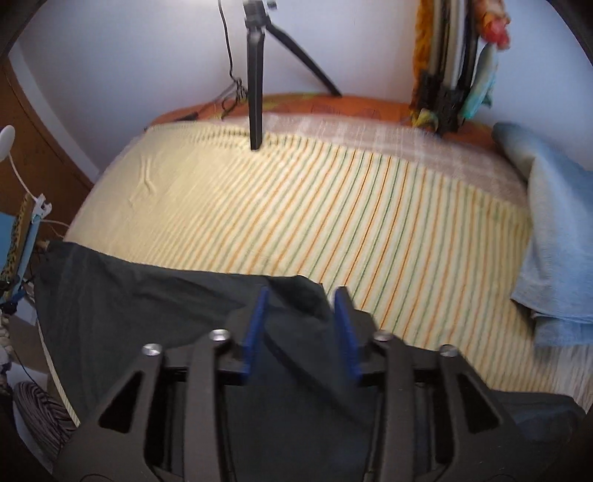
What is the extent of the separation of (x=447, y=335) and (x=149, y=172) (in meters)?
0.449

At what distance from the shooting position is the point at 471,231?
16.0 cm

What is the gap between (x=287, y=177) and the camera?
237 mm

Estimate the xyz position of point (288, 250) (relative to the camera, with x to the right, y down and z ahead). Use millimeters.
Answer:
(-6, 12, 195)

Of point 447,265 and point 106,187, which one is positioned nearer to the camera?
point 447,265

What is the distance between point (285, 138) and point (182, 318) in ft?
0.762

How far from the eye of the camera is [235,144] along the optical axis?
0.289 meters

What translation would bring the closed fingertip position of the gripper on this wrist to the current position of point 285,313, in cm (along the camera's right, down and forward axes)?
(-0.8, 1.9, 3.0)

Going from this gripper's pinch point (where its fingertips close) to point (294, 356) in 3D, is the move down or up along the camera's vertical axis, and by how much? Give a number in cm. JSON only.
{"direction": "down", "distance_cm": 4.5}

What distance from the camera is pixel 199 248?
21.8cm

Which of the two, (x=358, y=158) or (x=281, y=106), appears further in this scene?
(x=281, y=106)

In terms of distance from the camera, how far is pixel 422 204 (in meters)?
0.184

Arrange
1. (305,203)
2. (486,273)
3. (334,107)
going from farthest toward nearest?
(334,107) → (305,203) → (486,273)

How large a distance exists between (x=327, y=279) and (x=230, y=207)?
5.12 inches

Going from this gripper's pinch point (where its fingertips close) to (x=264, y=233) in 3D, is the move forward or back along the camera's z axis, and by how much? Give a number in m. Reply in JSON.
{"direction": "forward", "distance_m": 0.080}

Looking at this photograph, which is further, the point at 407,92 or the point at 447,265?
the point at 407,92

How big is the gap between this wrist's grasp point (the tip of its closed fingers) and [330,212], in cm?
10.0

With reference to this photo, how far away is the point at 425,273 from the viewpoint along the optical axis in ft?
0.515

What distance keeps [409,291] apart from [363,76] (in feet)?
0.933

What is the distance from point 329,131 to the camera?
0.255m

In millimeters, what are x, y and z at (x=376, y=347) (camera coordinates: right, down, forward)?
(29, 40, 72)

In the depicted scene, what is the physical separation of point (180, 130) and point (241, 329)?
0.419m

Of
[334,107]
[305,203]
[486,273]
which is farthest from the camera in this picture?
[334,107]

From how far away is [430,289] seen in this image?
0.490ft

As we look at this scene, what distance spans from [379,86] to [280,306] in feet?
1.004

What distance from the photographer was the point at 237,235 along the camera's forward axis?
0.707 ft

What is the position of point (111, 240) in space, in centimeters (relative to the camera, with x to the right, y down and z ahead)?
(-28.8, 0.5, 27.0)
